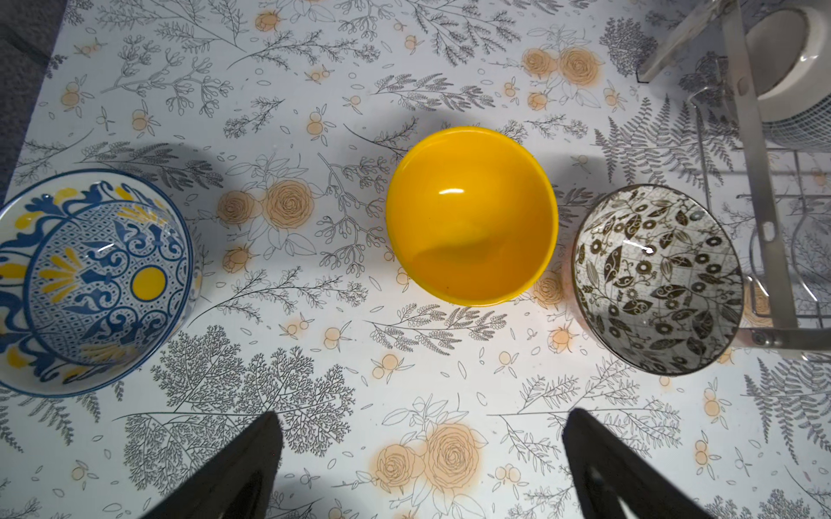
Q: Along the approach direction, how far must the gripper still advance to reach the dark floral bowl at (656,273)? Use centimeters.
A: The dark floral bowl at (656,273) is 14cm ahead.
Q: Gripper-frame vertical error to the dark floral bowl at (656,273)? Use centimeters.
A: It's 3cm down in the gripper's frame.
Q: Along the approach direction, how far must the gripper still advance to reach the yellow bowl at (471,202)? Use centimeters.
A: The yellow bowl at (471,202) is 16cm ahead.
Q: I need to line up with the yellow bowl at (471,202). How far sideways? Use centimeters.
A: About 4cm to the right, I think.
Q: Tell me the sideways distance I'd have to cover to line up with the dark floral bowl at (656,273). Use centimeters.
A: Something like 19cm to the right.
